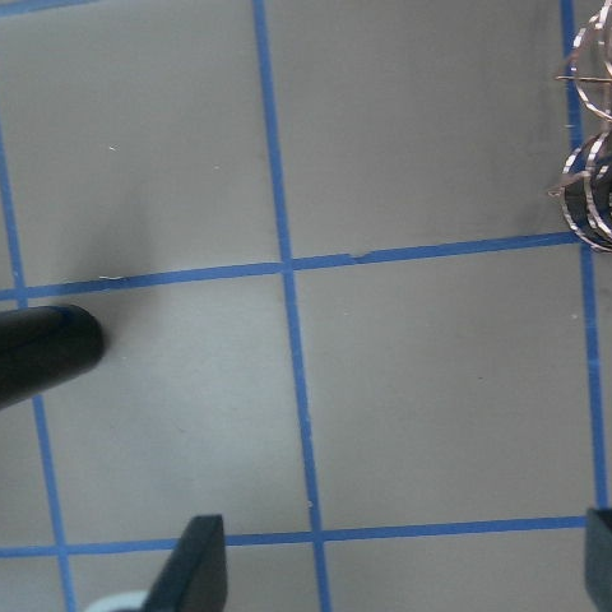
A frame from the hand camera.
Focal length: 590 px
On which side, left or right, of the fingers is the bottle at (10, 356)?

left

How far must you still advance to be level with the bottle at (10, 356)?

24.2 cm

